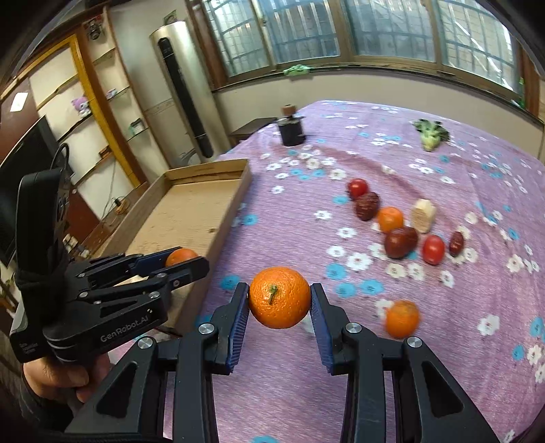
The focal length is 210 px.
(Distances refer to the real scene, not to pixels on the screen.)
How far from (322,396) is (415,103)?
4.673 feet

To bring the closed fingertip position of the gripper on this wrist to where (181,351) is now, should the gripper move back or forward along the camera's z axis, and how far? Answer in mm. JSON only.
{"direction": "back", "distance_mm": 69}

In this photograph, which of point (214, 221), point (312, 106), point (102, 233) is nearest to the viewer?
point (214, 221)

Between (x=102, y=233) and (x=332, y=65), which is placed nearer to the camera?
(x=332, y=65)

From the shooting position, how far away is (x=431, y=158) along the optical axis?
0.995 feet

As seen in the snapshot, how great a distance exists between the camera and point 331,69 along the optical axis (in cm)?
102.9

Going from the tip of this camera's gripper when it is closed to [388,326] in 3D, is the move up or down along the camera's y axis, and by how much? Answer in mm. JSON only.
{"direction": "down", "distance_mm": 40}

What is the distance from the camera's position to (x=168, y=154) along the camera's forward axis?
1847 millimetres

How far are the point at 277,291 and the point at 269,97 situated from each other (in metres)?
1.80

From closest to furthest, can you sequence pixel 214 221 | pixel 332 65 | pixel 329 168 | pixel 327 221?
1. pixel 327 221
2. pixel 214 221
3. pixel 329 168
4. pixel 332 65

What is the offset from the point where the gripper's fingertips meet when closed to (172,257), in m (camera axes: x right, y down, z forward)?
(-0.094, -0.017, 0.038)

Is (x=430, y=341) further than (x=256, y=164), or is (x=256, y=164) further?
(x=256, y=164)

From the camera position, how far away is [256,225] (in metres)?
0.29

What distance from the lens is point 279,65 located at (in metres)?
1.31

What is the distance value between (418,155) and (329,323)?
0.39 metres

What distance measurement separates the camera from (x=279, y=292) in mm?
105

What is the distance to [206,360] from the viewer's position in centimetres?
6.1

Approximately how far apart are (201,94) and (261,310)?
2.06 metres

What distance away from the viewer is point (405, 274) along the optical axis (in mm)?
184

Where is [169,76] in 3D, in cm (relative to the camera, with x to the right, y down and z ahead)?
(-96.5, -140.2, 127.6)

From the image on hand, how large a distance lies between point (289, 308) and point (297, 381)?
9.5cm

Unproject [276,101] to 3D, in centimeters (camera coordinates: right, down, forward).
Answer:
(-1.1, -109.3, 146.6)

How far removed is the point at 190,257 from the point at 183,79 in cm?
195.6

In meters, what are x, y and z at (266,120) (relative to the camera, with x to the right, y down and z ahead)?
(-0.101, -0.964, 1.583)

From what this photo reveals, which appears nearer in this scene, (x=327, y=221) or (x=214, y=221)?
(x=327, y=221)

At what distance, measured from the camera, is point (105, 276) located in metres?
0.13

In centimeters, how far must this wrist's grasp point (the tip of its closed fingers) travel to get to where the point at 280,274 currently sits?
2.2
